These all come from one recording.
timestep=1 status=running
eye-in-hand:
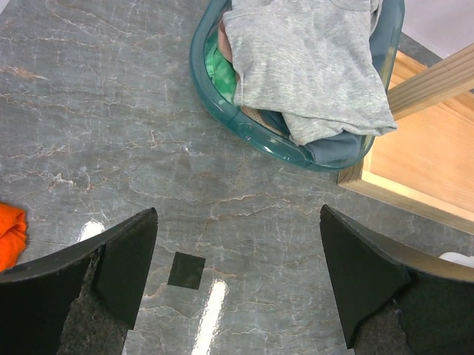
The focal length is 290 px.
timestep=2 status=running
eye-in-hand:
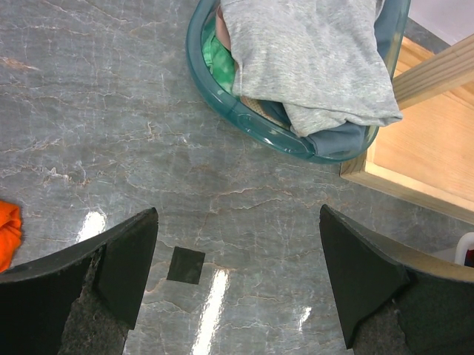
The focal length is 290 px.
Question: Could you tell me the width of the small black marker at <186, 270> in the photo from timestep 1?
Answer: About 1.4 inches.

